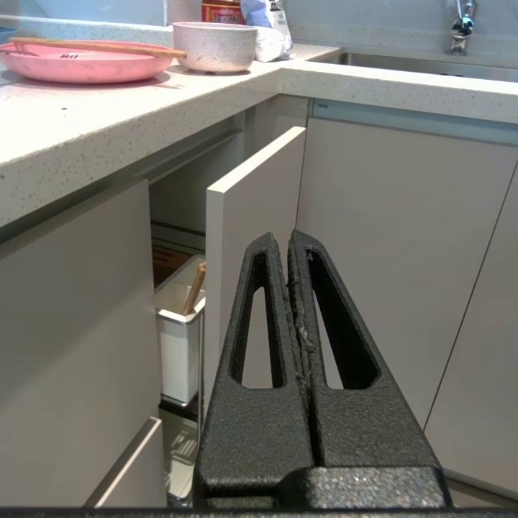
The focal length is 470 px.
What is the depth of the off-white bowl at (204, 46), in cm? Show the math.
Physical size: about 10.6 cm
Edges: (174, 45), (255, 50)
Apparent size = sqrt((255 - 174)^2 + (50 - 45)^2) = 81 px
Depth = focal length * physical size / apparent size = 470 * 10.6 / 81 = 61.5 cm
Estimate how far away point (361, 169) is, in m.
0.750
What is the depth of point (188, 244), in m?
0.845
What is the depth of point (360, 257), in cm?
82.2
